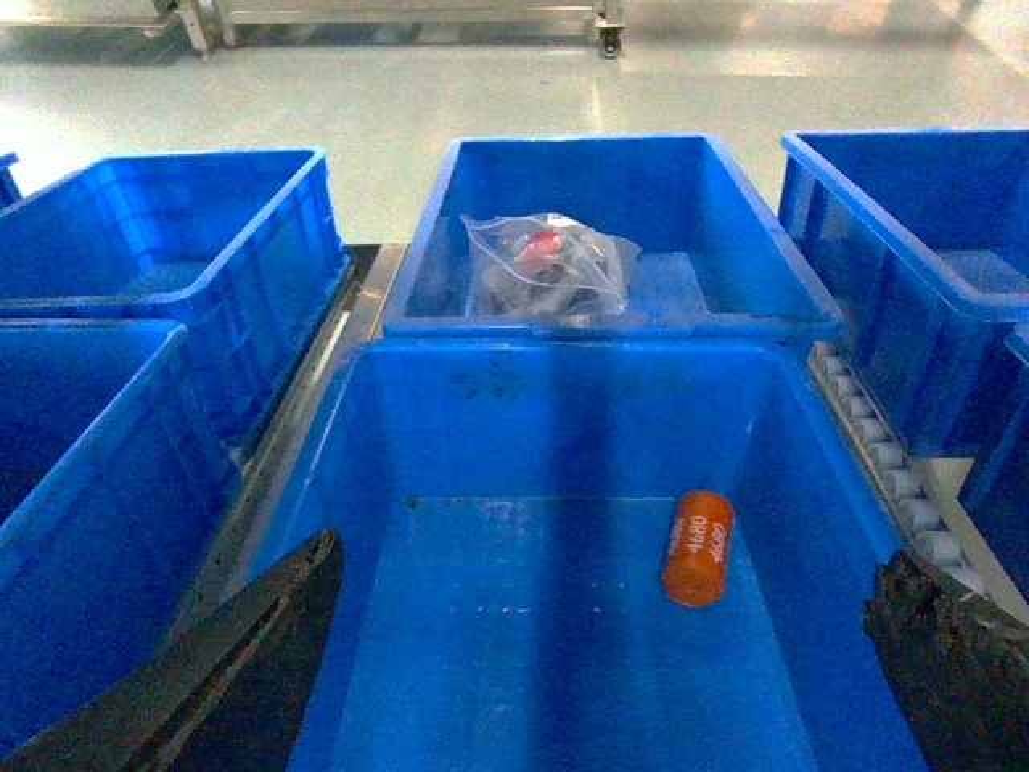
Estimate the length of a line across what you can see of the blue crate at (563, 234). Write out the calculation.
Physical size ~ 35.2 cm
Endpoints: (416, 230), (789, 242)
Size in pixels = sqrt((789 - 416)**2 + (242 - 230)**2) = 373 px
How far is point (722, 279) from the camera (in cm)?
74.4
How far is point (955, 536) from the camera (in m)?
0.559
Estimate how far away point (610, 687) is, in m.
0.434
